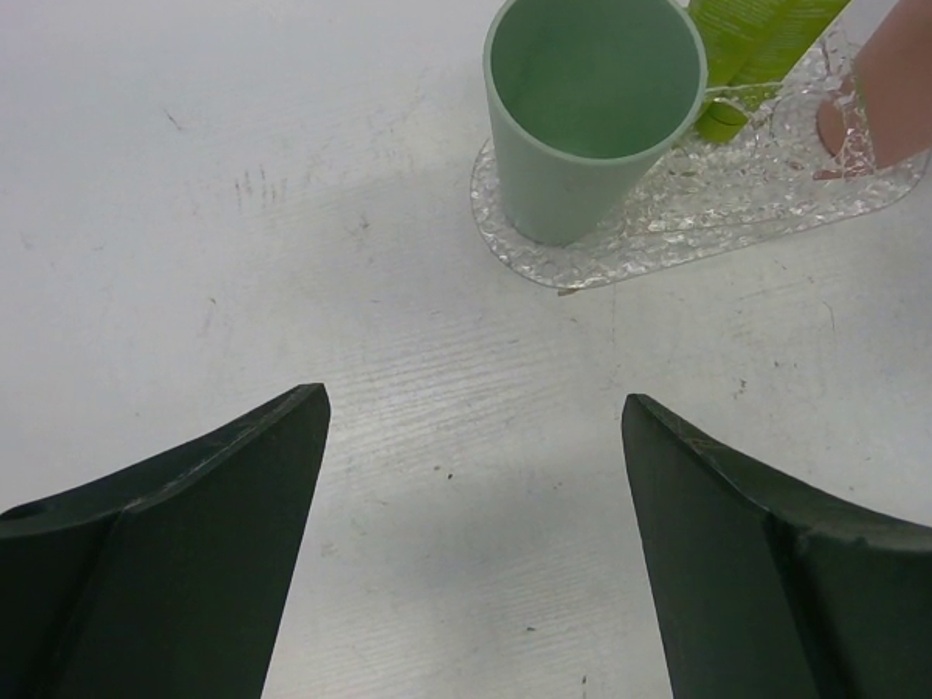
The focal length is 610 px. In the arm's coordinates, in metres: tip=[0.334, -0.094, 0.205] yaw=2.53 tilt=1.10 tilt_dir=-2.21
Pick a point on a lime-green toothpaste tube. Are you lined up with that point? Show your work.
Lime-green toothpaste tube: at (760, 8)
Spot straight below the gripper: (470, 439)
Error right in the picture ≈ 0.117 m
Error up in the picture ≈ 0.173 m
Picture right, in the arm's axes = (cos(yaw), sin(yaw)) = (cos(2.53), sin(2.53)) = (-0.819, 0.574)
Picture up, in the arm's axes = (-sin(yaw), cos(yaw)) = (-0.574, -0.819)
Move = error right × picture right + error up × picture up = 0.117 × (-0.819, 0.574) + 0.173 × (-0.574, -0.819) = (-0.195, -0.075) m
Target = tip + move = (0.334, -0.094) + (-0.195, -0.075) = (0.139, -0.169) m
Distance to move = √((-0.195)² + (-0.075)²) = 0.209 m
Lined up (within 0.02 m)? 0.209 ≥ 0.02, so no
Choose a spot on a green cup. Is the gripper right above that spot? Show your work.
Green cup: at (594, 59)
Spot straight below the gripper: (470, 439)
Error right in the picture ≈ 0.055 m
Error up in the picture ≈ 0.173 m
Picture right, in the arm's axes = (cos(yaw), sin(yaw)) = (cos(2.53), sin(2.53)) = (-0.819, 0.574)
Picture up, in the arm's axes = (-sin(yaw), cos(yaw)) = (-0.574, -0.819)
Move = error right × picture right + error up × picture up = 0.055 × (-0.819, 0.574) + 0.173 × (-0.574, -0.819) = (-0.144, -0.110) m
Target = tip + move = (0.334, -0.094) + (-0.144, -0.110) = (0.190, -0.204) m
Distance to move = √((-0.144)² + (-0.110)²) = 0.181 m
Lined up (within 0.02 m)? 0.181 ≥ 0.02, so no
